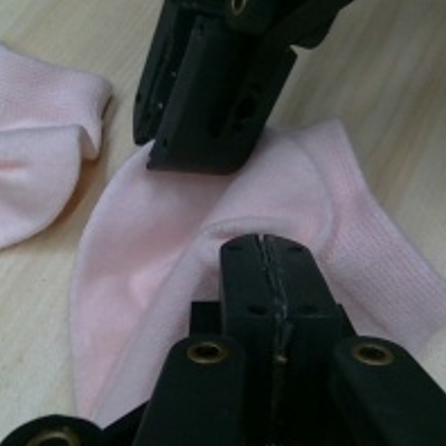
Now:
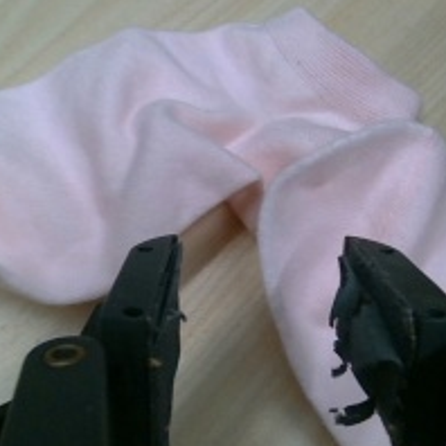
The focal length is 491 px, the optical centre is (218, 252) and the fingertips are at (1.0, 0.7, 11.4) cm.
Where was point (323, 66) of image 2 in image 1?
out of view
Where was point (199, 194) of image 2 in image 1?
out of view
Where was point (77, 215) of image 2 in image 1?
out of view
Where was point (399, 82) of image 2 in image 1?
[77, 71]
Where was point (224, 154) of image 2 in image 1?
out of view
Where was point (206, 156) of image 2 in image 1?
out of view
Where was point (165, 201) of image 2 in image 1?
out of view
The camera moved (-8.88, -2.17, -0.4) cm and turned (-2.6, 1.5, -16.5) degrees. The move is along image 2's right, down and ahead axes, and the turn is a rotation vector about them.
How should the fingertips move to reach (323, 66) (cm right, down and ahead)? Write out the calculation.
Match in image 1: out of view, so can't triangulate
Depth ~ 15.5 cm
Right of the camera = (x - centre x) * depth / focal length = (323 - 218) * 15.5 / 491 = 3.3 cm
Down from the camera = (y - centre y) * depth / focal length = (66 - 252) * 15.5 / 491 = -5.9 cm
From the fingertips = (right, down, depth) - fingertips = (3.3, -5.9, 15.5) - (1.0, 0.7, 11.4) = (2.3, -6.6, 4.1) cm
If I closed now, would that point be between the fingertips? no
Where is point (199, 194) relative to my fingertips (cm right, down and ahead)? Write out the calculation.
Match in image 1: out of view, so can't triangulate
Depth ~ 12.8 cm
Right of the camera = (x - centre x) * depth / focal length = (199 - 218) * 12.8 / 491 = -0.5 cm
Down from the camera = (y - centre y) * depth / focal length = (194 - 252) * 12.8 / 491 = -1.5 cm
From the fingertips = (right, down, depth) - fingertips = (-0.5, -1.5, 12.8) - (1.0, 0.7, 11.4) = (-1.5, -2.2, 1.4) cm
If I closed now, would that point be between the fingertips? no
